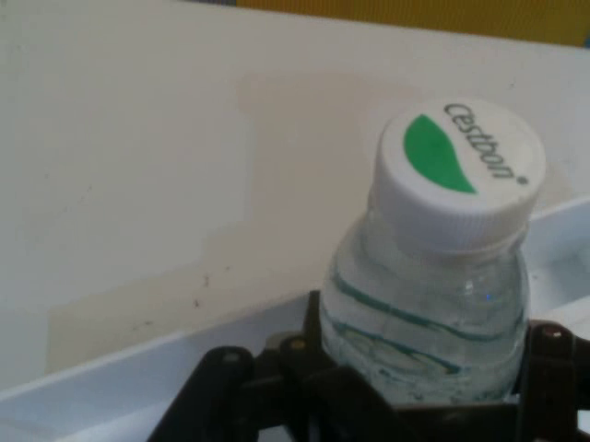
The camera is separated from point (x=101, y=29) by 0.416 meters.
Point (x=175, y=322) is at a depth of 0.304 meters.
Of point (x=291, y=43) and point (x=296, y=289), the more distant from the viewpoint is point (x=291, y=43).
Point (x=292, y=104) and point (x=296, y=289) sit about 0.137 meters from each other.
